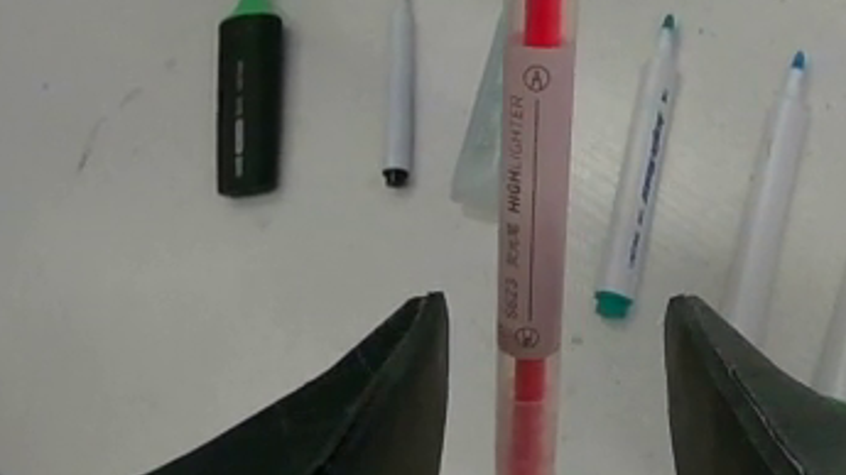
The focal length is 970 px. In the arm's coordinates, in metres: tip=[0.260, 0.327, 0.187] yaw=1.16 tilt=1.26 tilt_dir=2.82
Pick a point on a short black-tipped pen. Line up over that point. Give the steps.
Short black-tipped pen: pixel (400, 79)
Where the gripper would land: (552, 283)
Gap right in the image ≈ -0.110 m
Gap up in the image ≈ 0.130 m
Image right, in the arm's axes = (cos(yaw), sin(yaw)) = (cos(1.16), sin(1.16)) = (0.399, 0.917)
Image up, in the arm's axes = (-sin(yaw), cos(yaw)) = (-0.917, 0.399)
Move = gap right × image right + gap up × image up = -0.110 × (0.399, 0.917) + 0.130 × (-0.917, 0.399) = (-0.163, -0.049) m
Goal = tip + move = (0.260, 0.327) + (-0.163, -0.049) = (0.097, 0.278) m
Length of the move = √((-0.163)² + (-0.049)²) = 0.170 m
Lined up before moving (within 0.02 m)? 0.170 ≥ 0.02, so no
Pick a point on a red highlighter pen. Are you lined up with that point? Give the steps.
Red highlighter pen: pixel (538, 179)
Where the gripper would land: (552, 283)
Gap right in the image ≈ 0.004 m
Gap up in the image ≈ 0.008 m
Image right, in the arm's axes = (cos(yaw), sin(yaw)) = (cos(1.16), sin(1.16)) = (0.399, 0.917)
Image up, in the arm's axes = (-sin(yaw), cos(yaw)) = (-0.917, 0.399)
Move = gap right × image right + gap up × image up = 0.004 × (0.399, 0.917) + 0.008 × (-0.917, 0.399) = (-0.006, 0.007) m
Goal = tip + move = (0.260, 0.327) + (-0.006, 0.007) = (0.254, 0.334) m
Length of the move = √((-0.006)² + 0.007²) = 0.009 m
Lined up (within 0.02 m)? 0.009 < 0.02, so yes
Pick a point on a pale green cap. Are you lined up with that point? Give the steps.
Pale green cap: pixel (474, 140)
Where the gripper would land: (552, 283)
Gap right in the image ≈ -0.077 m
Gap up in the image ≈ 0.099 m
Image right, in the arm's axes = (cos(yaw), sin(yaw)) = (cos(1.16), sin(1.16)) = (0.399, 0.917)
Image up, in the arm's axes = (-sin(yaw), cos(yaw)) = (-0.917, 0.399)
Move = gap right × image right + gap up × image up = -0.077 × (0.399, 0.917) + 0.099 × (-0.917, 0.399) = (-0.122, -0.031) m
Goal = tip + move = (0.260, 0.327) + (-0.122, -0.031) = (0.138, 0.296) m
Length of the move = √((-0.122)² + (-0.031)²) = 0.126 m
Lined up (within 0.02 m)? 0.126 ≥ 0.02, so no
